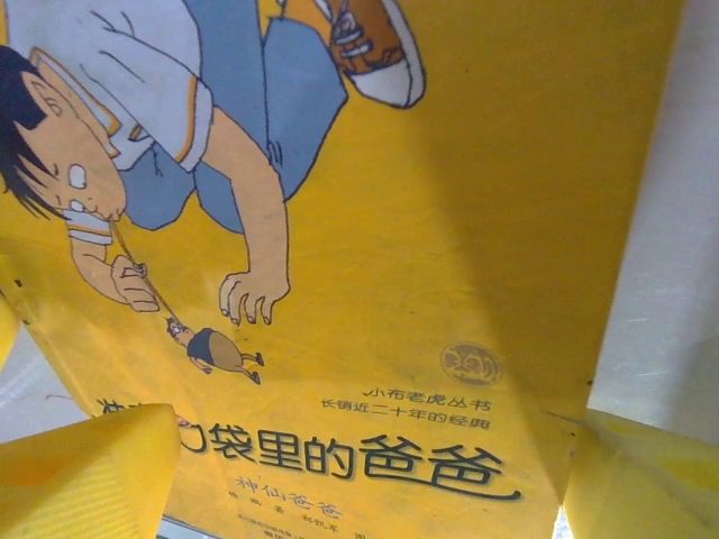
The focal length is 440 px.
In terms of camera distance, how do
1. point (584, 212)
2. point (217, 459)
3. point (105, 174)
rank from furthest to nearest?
point (217, 459) > point (105, 174) > point (584, 212)

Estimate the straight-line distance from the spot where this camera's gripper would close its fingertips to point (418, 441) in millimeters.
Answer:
12

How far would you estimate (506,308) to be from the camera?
7.2cm

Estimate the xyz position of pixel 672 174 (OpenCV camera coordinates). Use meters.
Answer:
(0.046, -0.014, 0.064)

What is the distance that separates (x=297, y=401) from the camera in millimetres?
100

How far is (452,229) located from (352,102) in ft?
0.078

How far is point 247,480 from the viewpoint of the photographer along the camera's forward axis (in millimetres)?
125

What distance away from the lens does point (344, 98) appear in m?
0.063

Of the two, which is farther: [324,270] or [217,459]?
[217,459]

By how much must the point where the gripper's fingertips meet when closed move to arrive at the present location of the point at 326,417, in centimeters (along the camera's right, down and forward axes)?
(-0.8, 0.0, 0.6)

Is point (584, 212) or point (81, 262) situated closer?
point (584, 212)

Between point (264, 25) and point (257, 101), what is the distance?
0.035 feet

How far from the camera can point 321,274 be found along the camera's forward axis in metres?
0.080

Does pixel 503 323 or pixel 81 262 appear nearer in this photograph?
pixel 503 323

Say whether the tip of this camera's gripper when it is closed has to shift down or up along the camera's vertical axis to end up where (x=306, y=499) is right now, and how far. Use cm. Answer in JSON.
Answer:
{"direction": "down", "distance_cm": 3.0}

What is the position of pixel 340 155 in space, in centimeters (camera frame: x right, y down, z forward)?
(-0.2, -1.7, 6.7)

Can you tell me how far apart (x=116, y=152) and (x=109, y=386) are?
0.075m

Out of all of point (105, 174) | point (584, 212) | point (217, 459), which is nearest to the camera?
point (584, 212)

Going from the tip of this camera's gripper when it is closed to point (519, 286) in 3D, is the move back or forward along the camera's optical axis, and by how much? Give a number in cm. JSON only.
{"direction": "back", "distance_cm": 2.4}

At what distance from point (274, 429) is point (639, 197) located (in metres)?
0.091

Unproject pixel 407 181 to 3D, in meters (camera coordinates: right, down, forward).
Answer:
(0.007, -0.013, 0.066)

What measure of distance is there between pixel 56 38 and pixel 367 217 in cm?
5.8

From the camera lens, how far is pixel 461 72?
5.7cm

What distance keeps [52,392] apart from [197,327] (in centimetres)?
11.7

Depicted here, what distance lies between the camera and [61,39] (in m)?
0.071

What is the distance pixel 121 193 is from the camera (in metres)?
0.084

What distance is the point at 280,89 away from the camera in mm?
64
